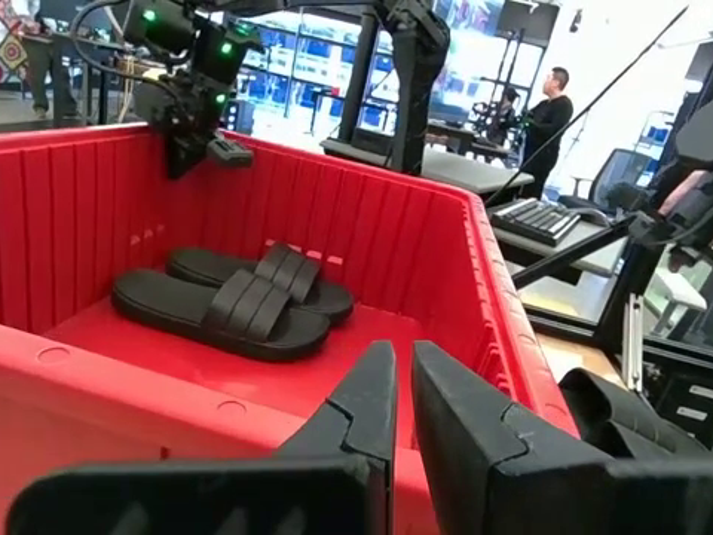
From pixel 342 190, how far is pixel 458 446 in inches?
22.28

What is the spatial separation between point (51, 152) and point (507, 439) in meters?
0.49

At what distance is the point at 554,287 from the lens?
1009mm

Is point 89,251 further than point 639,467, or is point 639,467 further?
point 89,251

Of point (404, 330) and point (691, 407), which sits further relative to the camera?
point (691, 407)

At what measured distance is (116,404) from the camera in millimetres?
135

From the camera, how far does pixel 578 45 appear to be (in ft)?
15.88

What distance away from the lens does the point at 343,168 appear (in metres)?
0.62

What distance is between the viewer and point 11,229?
40.2cm

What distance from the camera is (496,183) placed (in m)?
1.36

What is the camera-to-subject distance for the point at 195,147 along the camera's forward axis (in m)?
0.58

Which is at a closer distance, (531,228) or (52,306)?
(52,306)

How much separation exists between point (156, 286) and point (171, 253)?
11.2 cm

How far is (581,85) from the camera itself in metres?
4.91

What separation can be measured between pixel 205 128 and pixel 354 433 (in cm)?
57.5

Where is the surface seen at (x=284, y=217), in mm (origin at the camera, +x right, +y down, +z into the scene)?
(-96, -66, 645)

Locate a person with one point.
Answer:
(556, 95)

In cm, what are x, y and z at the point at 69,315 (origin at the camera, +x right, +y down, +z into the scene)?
(-29.2, 4.9, 48.6)
